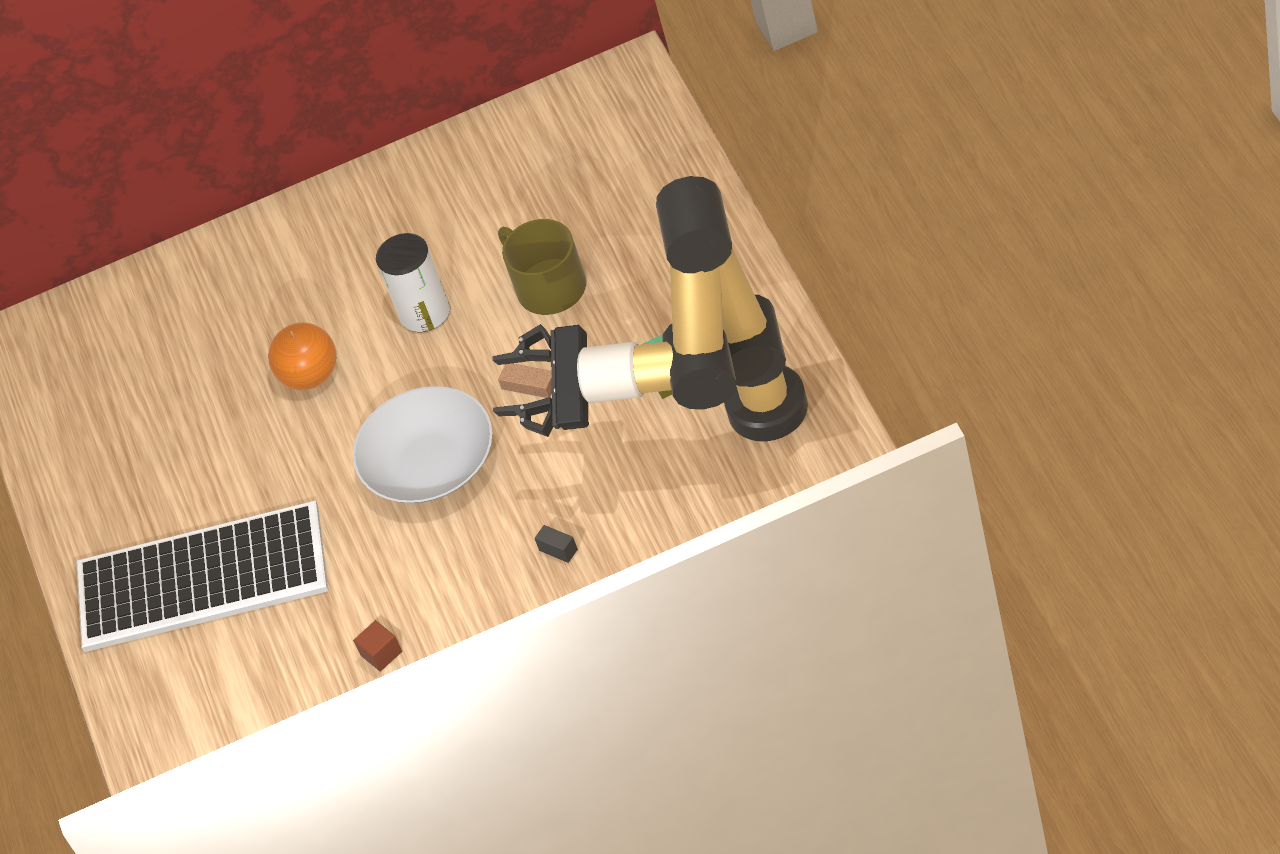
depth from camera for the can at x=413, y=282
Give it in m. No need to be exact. approximately 4.0 m
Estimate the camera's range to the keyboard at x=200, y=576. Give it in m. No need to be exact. approximately 3.9 m
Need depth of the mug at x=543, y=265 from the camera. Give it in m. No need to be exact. approximately 4.1 m
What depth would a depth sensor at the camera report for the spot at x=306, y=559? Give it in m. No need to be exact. approximately 3.9 m
